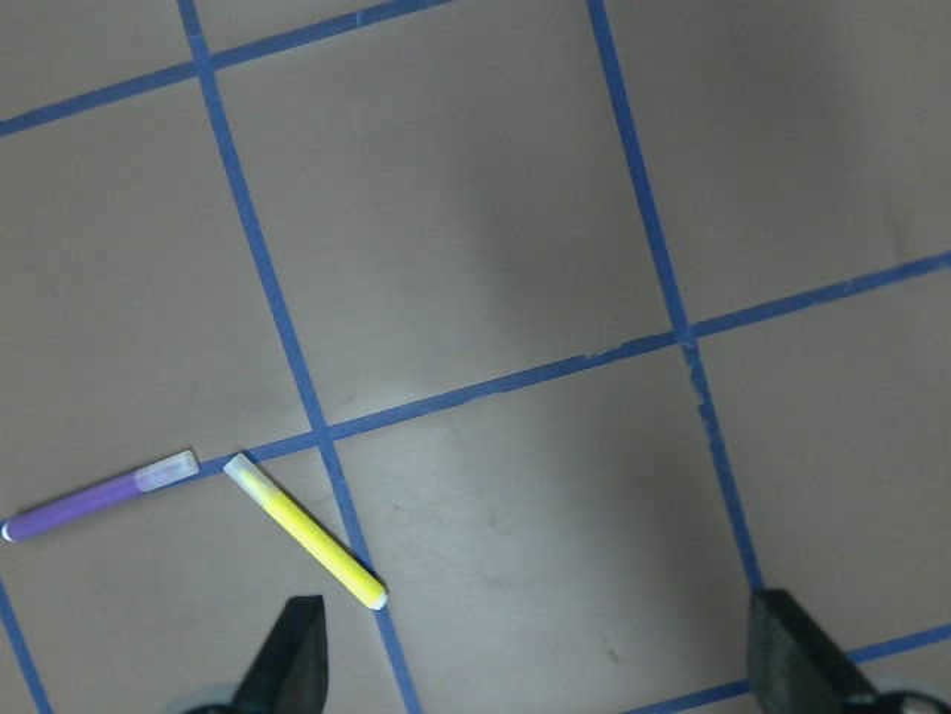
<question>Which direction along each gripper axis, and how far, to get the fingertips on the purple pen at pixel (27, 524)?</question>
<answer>305 millimetres to the left / 80 millimetres down / 271 millimetres forward</answer>
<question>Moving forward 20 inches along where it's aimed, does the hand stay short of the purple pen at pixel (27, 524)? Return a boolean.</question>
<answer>False</answer>
